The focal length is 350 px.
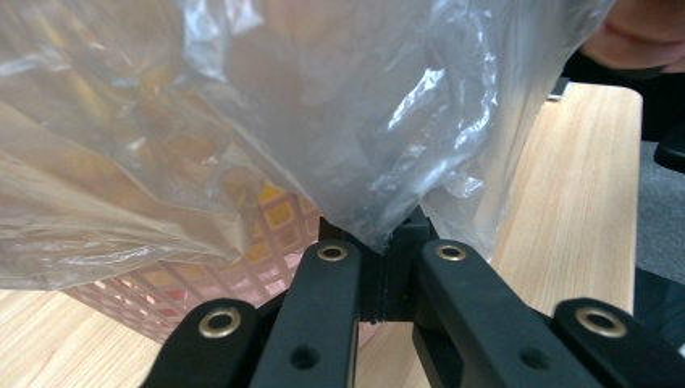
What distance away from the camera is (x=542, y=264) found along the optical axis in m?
0.263

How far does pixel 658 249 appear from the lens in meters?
1.025

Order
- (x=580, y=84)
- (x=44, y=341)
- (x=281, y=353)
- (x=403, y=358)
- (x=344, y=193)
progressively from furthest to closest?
(x=580, y=84)
(x=44, y=341)
(x=403, y=358)
(x=344, y=193)
(x=281, y=353)

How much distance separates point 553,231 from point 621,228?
0.050 m

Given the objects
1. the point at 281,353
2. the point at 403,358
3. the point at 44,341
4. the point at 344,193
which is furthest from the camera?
the point at 44,341

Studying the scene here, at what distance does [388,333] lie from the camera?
0.789 ft

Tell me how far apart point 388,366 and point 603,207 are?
0.226 m

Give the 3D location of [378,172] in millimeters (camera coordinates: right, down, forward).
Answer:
(8, -5, 78)

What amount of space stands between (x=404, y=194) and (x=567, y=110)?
1.376 ft

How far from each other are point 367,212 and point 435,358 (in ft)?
0.110

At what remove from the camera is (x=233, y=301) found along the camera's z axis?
0.063 meters

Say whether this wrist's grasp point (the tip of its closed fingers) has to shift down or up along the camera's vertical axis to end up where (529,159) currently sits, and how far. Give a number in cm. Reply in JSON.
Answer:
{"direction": "up", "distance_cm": 3.7}

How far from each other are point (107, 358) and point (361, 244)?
0.270 meters

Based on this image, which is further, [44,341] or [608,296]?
[44,341]

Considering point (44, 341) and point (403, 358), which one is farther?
point (44, 341)

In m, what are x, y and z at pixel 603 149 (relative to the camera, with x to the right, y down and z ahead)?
(0.260, -0.045, 0.347)

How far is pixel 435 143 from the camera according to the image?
0.079 m

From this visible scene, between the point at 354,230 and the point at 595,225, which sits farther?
the point at 595,225

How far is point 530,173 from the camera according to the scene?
13.26 inches

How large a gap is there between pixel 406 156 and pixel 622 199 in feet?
1.030

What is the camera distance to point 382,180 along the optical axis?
0.259 ft

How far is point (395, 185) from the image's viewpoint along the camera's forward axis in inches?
3.13

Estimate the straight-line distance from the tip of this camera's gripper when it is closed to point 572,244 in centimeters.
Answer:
23.6

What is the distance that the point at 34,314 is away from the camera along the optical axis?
11.61 inches

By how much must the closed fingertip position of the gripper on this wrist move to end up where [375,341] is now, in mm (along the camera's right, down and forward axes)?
(12, 98, 126)

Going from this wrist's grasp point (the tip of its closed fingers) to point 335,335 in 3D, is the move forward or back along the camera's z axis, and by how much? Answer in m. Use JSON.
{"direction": "back", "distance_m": 0.058}

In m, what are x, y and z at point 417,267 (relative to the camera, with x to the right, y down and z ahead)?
(0.017, 0.016, 0.079)
